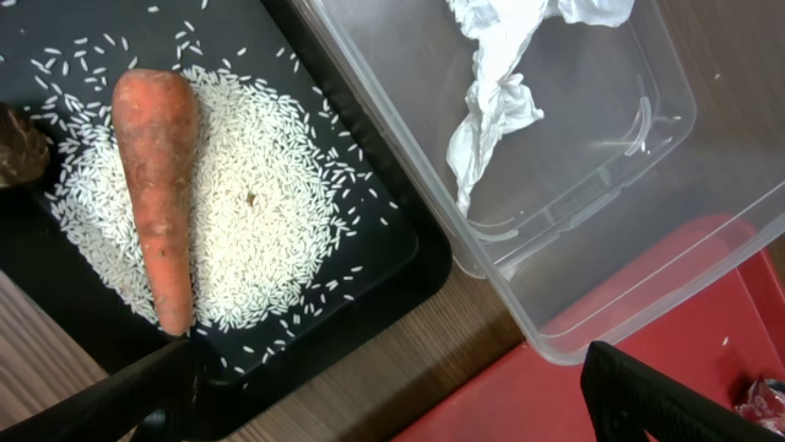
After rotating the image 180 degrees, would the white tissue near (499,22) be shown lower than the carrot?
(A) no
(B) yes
(B) yes

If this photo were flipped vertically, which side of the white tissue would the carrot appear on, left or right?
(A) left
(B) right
(A) left

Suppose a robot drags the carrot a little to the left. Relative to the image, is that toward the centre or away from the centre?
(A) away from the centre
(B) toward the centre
(A) away from the centre

